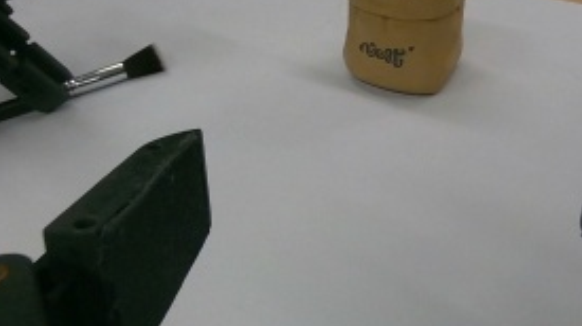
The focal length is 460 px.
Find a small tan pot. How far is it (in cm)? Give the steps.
Position in the image: (403, 32)
Endpoints: (350, 15), (462, 25)
Apparent span = √((462 - 350)² + (25 - 15)²) = 112 px
Physical span ≈ 7.2 cm
Depth = focal length × physical span / apparent span = 460 × 7.2 / 112 = 29.6 cm
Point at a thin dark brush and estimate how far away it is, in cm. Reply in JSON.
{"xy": [142, 64], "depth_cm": 36.2}
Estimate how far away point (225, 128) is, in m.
0.307
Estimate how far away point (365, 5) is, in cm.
28.7
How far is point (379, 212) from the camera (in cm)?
24.2
